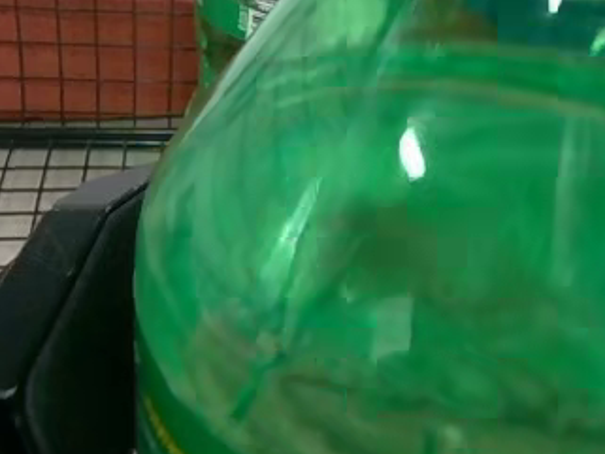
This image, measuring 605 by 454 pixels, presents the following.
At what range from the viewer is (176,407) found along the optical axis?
69mm

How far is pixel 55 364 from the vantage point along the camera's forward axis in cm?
6.6

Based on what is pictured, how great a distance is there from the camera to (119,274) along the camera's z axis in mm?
76

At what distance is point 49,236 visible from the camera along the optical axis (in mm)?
75

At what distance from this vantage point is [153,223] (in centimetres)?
7.1

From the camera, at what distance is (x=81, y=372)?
7.0cm
